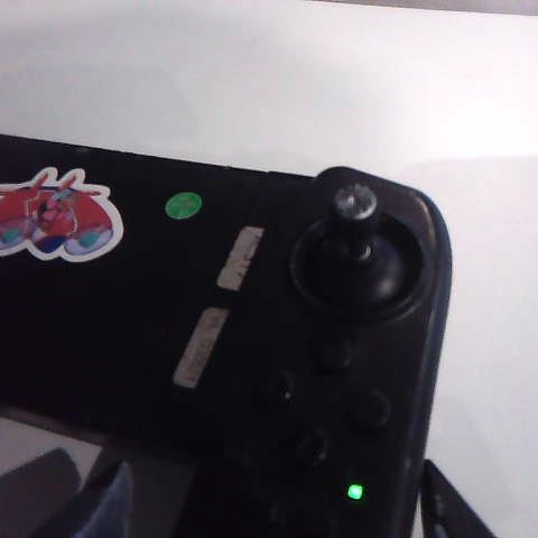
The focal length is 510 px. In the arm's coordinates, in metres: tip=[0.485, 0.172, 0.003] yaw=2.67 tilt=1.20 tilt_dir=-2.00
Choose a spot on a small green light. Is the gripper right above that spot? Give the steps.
Small green light: pixel (353, 491)
Spot straight below the gripper: (272, 465)
Error right in the picture ≈ 0.016 m
Error up in the picture ≈ -0.007 m
Picture right, in the arm's axes = (cos(yaw), sin(yaw)) = (cos(2.67), sin(2.67)) = (-0.891, 0.454)
Picture up, in the arm's axes = (-sin(yaw), cos(yaw)) = (-0.454, -0.891)
Move = error right · picture right + error up · picture up = 0.016 · (-0.891, 0.454) + (-0.007) · (-0.454, -0.891) = (-0.011, 0.014) m
Target = tip + move = (0.485, 0.172) + (-0.011, 0.014) = (0.474, 0.186) m
Length of the move = √((-0.011)² + 0.014²) = 0.018 m
Lined up (within 0.02 m)? 0.018 < 0.02, so yes
